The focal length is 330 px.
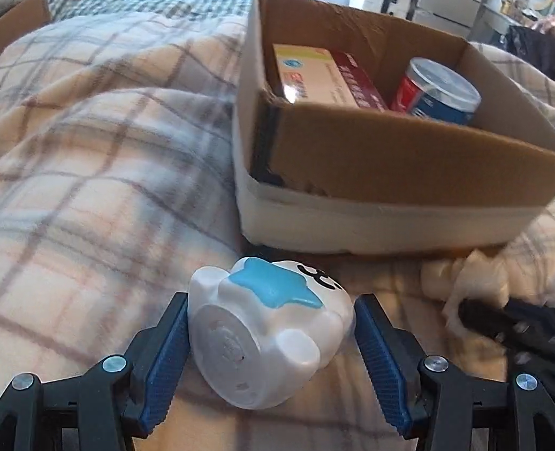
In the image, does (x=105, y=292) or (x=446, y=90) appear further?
(x=446, y=90)

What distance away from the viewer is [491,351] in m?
0.18

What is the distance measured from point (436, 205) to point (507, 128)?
0.468 ft

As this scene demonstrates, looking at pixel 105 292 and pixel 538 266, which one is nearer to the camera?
pixel 105 292

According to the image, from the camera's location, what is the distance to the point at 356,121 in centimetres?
11.5

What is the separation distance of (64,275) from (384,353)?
0.12 m

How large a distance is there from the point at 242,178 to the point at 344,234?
0.06 meters

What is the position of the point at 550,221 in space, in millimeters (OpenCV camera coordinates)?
(271, -2, 243)

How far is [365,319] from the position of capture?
4.05 inches

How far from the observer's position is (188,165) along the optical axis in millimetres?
189

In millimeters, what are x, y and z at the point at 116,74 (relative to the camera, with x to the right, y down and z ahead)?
(-122, -114, 210)

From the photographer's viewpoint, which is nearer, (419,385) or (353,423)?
(419,385)

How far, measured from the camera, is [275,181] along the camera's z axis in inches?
5.32

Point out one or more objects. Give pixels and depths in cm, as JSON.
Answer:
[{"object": "plaid quilt", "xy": [72, 182], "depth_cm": 14.4}]

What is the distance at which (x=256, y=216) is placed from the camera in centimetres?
15.5

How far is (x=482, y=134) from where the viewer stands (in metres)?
0.12

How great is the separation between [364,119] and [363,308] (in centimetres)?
6.8

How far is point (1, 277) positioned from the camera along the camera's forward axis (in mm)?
97
